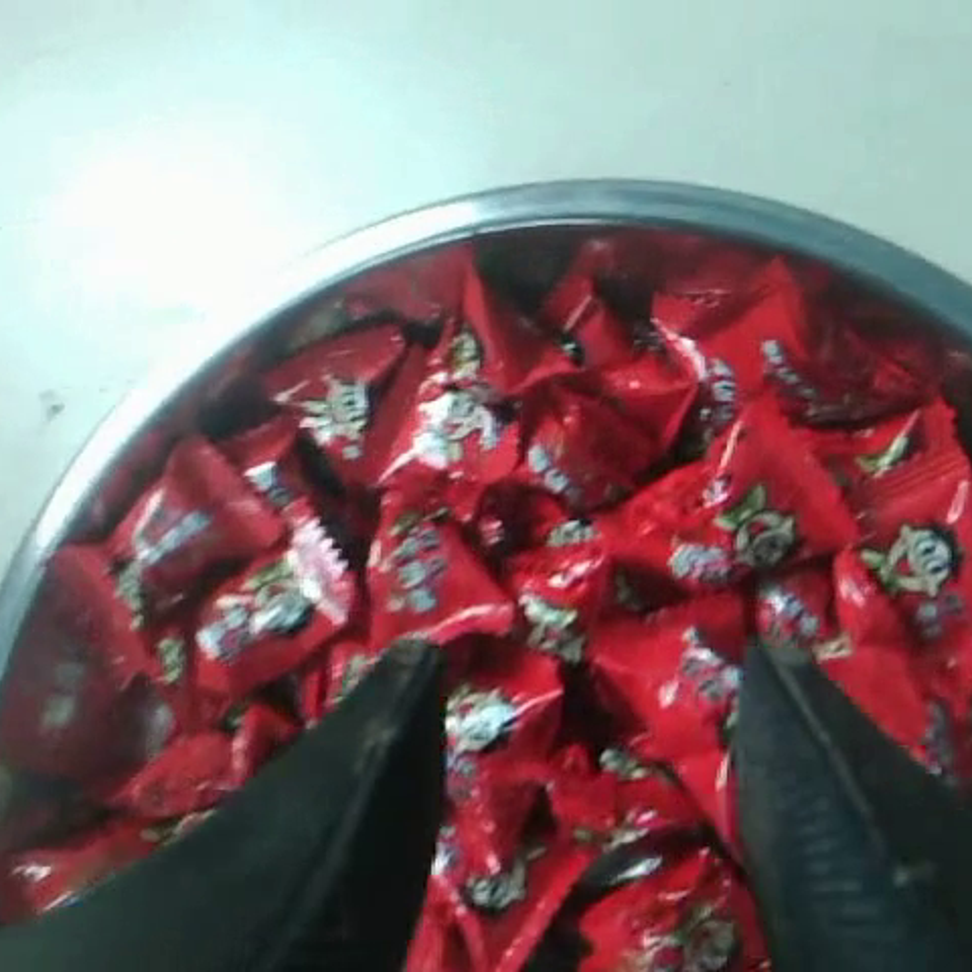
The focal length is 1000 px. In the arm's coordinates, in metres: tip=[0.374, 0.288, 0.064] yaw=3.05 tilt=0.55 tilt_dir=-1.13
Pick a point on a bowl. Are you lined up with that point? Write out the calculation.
Bowl: at (622, 201)
Where the gripper would land: (671, 671)
Offset right in the image ≈ -0.009 m
Offset up in the image ≈ 0.081 m
Image right, in the arm's axes = (cos(yaw), sin(yaw)) = (cos(3.05), sin(3.05)) = (-0.996, 0.091)
Image up, in the arm's axes = (-sin(yaw), cos(yaw)) = (-0.091, -0.996)
Move = offset right × image right + offset up × image up = -0.009 × (-0.996, 0.091) + 0.081 × (-0.091, -0.996) = (0.002, -0.081) m
Goal = tip + move = (0.374, 0.288) + (0.002, -0.081) = (0.376, 0.207) m
Distance to move = √(0.002² + (-0.081)²) = 0.081 m
Lined up (within 0.02 m)? 0.081 ≥ 0.02, so no
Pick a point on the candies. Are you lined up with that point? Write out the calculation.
Candies: at (734, 519)
Where the gripper would land: (671, 671)
Offset right in the image ≈ 0.010 m
Offset up in the image ≈ 0.025 m
Image right, in the arm's axes = (cos(yaw), sin(yaw)) = (cos(3.05), sin(3.05)) = (-0.996, 0.091)
Image up, in the arm's axes = (-sin(yaw), cos(yaw)) = (-0.091, -0.996)
Move = offset right × image right + offset up × image up = 0.010 × (-0.996, 0.091) + 0.025 × (-0.091, -0.996) = (-0.012, -0.024) m
Goal = tip + move = (0.374, 0.288) + (-0.012, -0.024) = (0.362, 0.264) m
Distance to move = √((-0.012)² + (-0.024)²) = 0.027 m
Lined up (within 0.02 m)? 0.027 ≥ 0.02, so no
